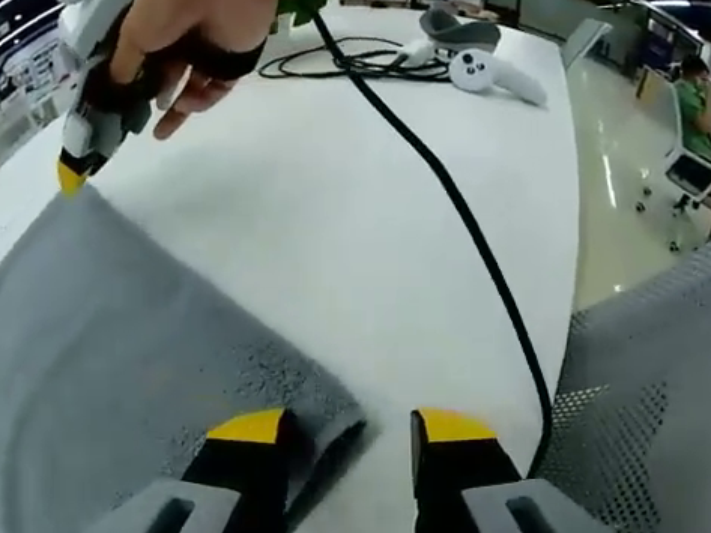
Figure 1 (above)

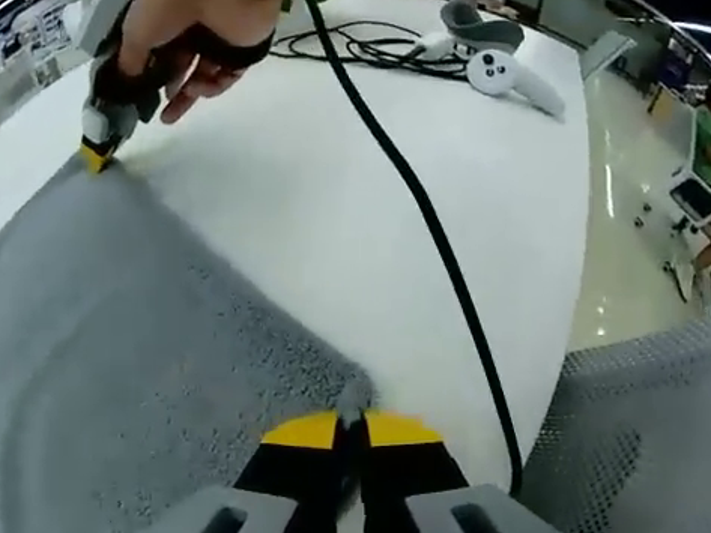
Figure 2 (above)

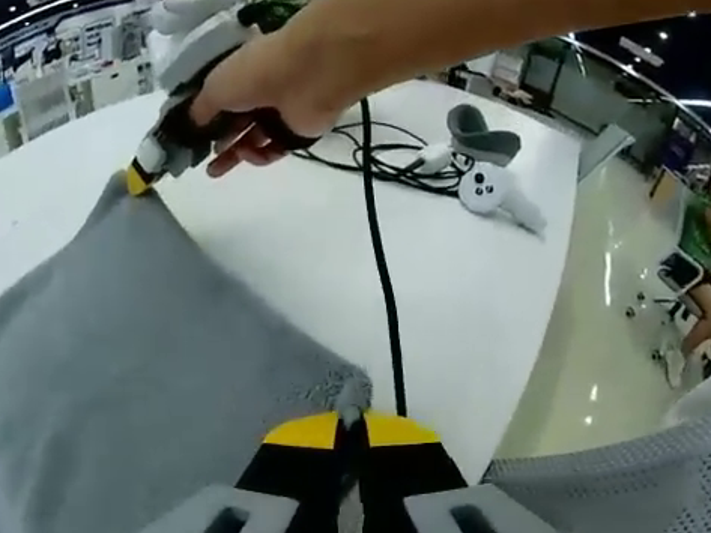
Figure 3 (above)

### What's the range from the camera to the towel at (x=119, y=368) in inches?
About 5.4 inches

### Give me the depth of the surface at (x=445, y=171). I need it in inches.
About 18.8 inches

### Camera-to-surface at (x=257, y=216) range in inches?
About 13.3 inches

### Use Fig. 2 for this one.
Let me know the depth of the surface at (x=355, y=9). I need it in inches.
About 25.0 inches

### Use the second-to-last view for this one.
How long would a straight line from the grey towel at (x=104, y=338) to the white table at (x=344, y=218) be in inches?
About 6.3 inches

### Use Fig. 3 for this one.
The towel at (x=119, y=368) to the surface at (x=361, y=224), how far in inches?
About 11.0 inches

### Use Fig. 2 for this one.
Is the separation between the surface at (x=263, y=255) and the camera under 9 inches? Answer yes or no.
Yes

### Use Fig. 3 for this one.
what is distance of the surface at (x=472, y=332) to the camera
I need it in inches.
About 10.3 inches

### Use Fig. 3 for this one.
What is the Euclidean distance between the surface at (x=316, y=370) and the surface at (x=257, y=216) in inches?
About 9.6 inches

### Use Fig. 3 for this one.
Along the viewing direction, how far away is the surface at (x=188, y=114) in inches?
About 6.9 inches

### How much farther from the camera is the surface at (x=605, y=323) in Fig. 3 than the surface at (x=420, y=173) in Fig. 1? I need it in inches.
48.0 inches

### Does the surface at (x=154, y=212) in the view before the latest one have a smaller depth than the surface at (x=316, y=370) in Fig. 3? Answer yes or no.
No

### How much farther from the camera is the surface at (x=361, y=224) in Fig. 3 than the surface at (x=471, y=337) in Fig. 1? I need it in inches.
8.1 inches

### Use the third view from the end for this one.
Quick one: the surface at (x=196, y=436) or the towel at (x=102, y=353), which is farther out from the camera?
The towel at (x=102, y=353)

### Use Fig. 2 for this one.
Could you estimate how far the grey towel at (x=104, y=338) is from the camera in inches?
About 5.1 inches

